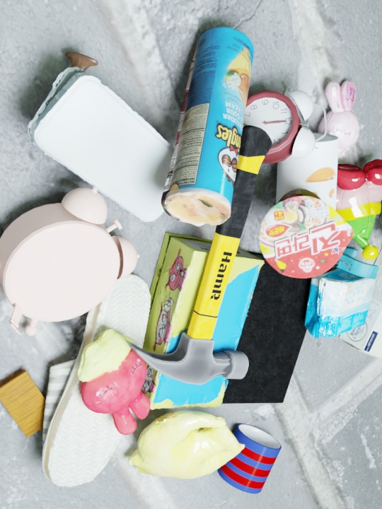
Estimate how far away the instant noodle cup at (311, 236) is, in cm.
80.3
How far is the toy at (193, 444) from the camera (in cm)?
89.6
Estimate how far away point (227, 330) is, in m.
0.822
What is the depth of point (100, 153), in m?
0.681
